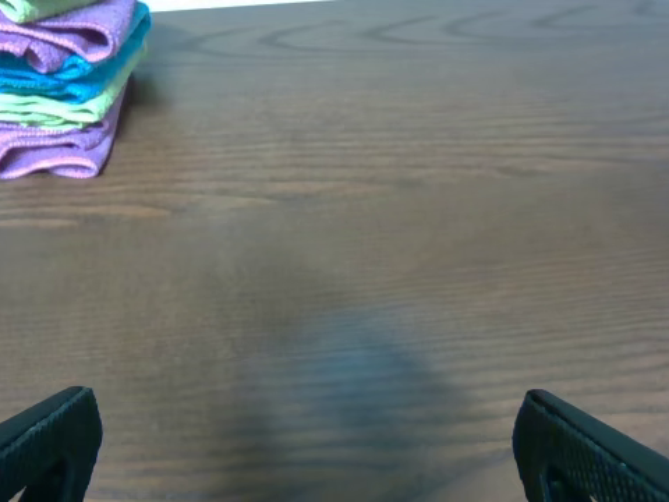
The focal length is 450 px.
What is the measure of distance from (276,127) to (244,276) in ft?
0.512

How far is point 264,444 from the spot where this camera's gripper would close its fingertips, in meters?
0.128

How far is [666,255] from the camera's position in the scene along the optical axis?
301 mm

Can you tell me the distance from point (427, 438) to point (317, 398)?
0.180 ft

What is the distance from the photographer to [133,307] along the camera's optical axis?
251mm

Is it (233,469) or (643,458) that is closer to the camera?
(643,458)

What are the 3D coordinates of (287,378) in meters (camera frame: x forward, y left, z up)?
(0.229, 0.024, -0.065)

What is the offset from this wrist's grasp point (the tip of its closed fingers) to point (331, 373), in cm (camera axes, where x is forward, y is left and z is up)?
(13.9, -0.5, -2.9)

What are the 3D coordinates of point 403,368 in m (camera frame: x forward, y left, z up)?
(0.237, -0.035, -0.061)

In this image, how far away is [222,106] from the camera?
390mm

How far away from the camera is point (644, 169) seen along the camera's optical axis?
36.0cm

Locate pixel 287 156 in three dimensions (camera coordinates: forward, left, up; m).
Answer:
(0.348, 0.037, 0.072)

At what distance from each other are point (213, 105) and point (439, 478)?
0.333m

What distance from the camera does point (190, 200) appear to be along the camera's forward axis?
31.2 cm

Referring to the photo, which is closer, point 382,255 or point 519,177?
point 382,255

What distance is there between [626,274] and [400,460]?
7.41 inches

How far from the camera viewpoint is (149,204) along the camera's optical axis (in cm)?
30.7

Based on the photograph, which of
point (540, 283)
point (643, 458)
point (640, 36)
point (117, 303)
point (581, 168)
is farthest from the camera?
point (640, 36)

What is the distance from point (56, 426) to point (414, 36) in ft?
1.679

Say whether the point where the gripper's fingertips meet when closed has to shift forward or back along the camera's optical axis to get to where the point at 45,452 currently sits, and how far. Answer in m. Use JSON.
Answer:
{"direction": "back", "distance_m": 0.021}

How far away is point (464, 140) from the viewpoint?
37.4cm

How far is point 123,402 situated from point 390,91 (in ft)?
1.107

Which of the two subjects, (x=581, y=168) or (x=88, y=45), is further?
(x=581, y=168)

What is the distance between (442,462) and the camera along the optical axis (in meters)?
0.208

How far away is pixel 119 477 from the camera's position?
193mm

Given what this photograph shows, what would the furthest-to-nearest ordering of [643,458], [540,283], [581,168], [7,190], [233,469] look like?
[581,168] → [7,190] → [540,283] → [233,469] → [643,458]

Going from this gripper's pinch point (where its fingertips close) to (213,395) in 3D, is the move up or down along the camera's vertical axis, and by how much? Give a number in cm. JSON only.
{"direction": "down", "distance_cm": 3.8}
